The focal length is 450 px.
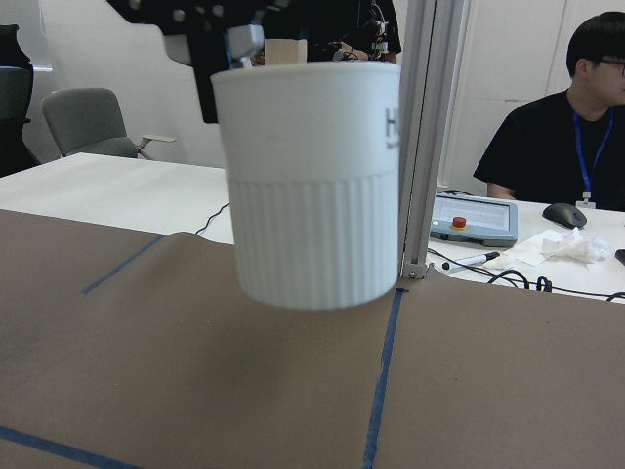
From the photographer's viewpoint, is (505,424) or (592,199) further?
(592,199)

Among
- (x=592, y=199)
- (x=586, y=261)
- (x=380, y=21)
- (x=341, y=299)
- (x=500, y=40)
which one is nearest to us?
(x=341, y=299)

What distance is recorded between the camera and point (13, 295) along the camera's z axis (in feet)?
1.929

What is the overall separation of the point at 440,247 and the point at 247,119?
0.840m

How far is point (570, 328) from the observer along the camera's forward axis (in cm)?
55.0

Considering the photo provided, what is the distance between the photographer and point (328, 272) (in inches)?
8.12

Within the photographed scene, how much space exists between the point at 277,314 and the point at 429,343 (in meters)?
0.185

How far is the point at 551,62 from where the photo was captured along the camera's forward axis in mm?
2166

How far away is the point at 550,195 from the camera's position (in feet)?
4.668

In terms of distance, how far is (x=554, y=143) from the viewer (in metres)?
1.407

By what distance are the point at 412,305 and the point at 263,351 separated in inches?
8.18

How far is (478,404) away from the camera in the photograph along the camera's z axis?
0.435 metres

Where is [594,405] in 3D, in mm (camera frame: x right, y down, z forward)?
(273, 168, 437)

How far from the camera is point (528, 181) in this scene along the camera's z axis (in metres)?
1.442

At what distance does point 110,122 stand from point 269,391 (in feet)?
7.039

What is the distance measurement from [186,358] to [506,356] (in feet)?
1.153

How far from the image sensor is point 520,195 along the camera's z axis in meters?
1.470

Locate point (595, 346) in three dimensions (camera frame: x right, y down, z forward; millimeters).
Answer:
(325, 131, 520)

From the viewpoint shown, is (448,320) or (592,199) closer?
(448,320)

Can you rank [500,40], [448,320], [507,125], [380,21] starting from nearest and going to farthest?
[448,320]
[380,21]
[507,125]
[500,40]

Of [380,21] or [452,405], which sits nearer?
[452,405]

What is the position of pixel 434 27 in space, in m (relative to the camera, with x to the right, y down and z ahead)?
(0.136, -0.232, 0.509)

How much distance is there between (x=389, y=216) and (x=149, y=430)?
0.312 m
